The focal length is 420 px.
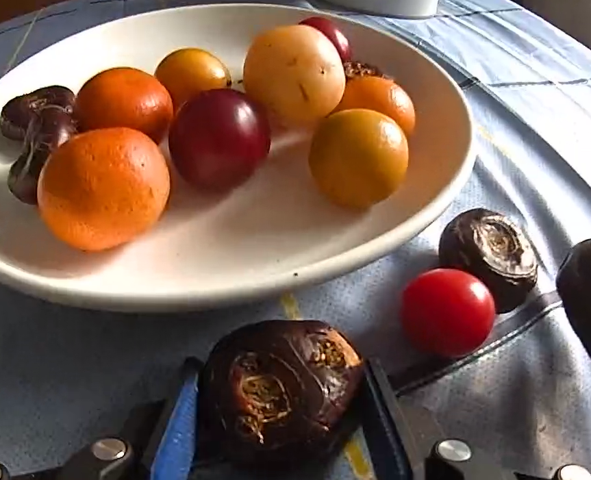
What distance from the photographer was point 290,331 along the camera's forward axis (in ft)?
0.38

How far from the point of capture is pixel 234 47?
0.879ft

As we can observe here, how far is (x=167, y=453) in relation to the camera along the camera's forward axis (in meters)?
0.07

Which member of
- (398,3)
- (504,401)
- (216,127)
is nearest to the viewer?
(504,401)

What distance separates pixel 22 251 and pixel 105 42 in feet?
0.59

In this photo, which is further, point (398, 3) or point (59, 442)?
point (398, 3)

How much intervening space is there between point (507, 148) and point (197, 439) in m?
0.22

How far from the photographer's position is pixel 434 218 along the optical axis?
0.410 feet

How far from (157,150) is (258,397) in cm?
8.6

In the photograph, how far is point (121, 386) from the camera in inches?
4.73

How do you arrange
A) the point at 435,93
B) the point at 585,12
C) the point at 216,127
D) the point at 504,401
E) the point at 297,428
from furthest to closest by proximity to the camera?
the point at 585,12 > the point at 435,93 > the point at 216,127 > the point at 504,401 > the point at 297,428

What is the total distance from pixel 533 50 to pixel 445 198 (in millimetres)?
360

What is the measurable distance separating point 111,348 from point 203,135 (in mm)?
82

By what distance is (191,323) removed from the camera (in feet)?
0.45

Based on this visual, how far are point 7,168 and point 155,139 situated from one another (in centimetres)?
8.4

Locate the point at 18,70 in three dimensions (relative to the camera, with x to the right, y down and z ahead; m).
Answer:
(-0.165, -0.106, 0.199)

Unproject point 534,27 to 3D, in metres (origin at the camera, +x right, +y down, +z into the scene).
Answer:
(0.290, -0.262, 0.404)

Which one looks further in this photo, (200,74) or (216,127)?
(200,74)

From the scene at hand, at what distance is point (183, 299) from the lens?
100 millimetres

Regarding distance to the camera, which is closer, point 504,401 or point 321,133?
point 504,401

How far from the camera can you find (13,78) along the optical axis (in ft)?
0.64

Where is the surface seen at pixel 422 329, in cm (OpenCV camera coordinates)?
(3.9, 2.7, 12.3)

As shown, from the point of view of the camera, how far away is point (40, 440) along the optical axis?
0.341 ft
